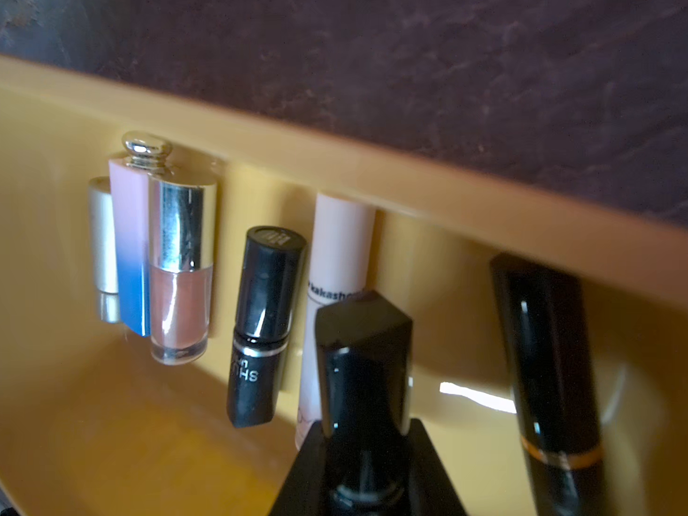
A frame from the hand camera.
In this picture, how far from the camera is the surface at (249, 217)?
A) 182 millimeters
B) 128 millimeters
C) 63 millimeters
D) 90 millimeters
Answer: B) 128 millimeters
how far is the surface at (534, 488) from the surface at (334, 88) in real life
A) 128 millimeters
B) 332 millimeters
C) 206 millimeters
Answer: A) 128 millimeters
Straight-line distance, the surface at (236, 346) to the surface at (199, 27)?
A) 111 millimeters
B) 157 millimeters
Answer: A) 111 millimeters
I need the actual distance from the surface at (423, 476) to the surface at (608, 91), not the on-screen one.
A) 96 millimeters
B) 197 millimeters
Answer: A) 96 millimeters
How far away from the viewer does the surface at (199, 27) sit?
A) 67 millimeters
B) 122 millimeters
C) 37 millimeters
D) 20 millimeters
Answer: B) 122 millimeters
